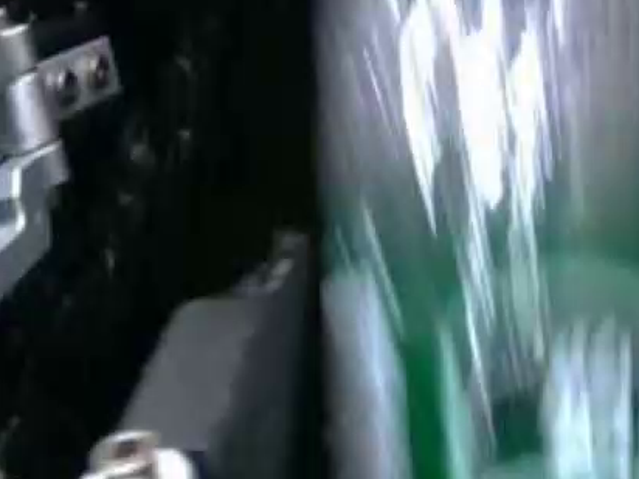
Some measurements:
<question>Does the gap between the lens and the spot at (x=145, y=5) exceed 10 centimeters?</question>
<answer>Yes.</answer>
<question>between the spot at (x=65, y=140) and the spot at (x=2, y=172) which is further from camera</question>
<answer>spot at (x=65, y=140)</answer>
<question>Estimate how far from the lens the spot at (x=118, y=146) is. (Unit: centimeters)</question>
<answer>18.5</answer>
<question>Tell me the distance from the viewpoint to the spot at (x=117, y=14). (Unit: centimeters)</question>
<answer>18.6</answer>
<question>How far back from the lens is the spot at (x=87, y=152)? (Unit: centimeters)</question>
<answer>18.1</answer>
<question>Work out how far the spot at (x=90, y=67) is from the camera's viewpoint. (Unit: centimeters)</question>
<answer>17.3</answer>
